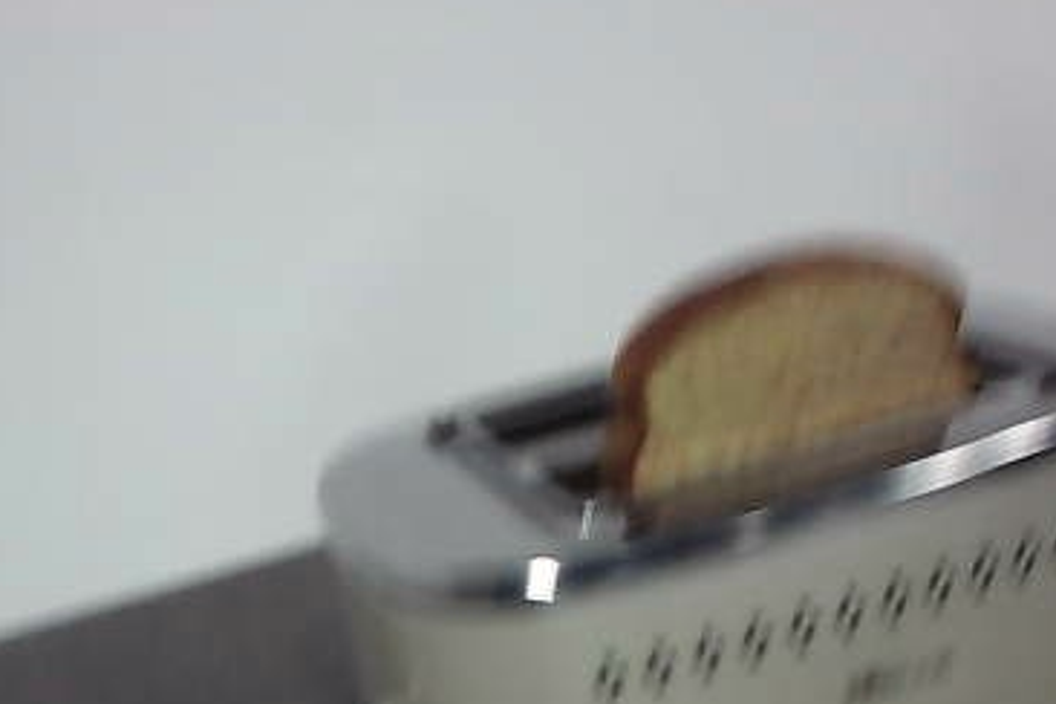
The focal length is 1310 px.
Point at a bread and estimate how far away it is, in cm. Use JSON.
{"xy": [797, 356], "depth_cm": 33.8}
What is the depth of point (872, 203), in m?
0.842
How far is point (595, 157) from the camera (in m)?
0.783
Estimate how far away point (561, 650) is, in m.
0.324
